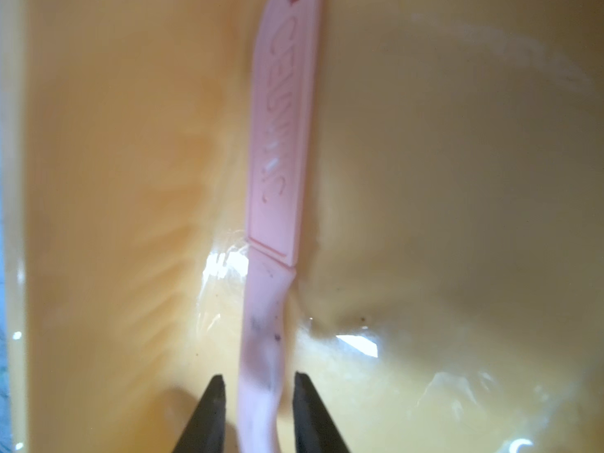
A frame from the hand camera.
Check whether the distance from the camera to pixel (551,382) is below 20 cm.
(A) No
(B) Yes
B
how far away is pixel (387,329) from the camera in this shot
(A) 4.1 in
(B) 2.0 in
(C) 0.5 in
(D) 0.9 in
A
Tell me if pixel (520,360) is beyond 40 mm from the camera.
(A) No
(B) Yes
B
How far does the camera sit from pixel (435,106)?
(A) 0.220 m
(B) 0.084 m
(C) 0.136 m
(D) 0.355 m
B
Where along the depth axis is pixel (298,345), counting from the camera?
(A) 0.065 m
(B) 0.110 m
B
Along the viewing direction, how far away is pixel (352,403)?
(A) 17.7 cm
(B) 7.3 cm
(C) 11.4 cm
C
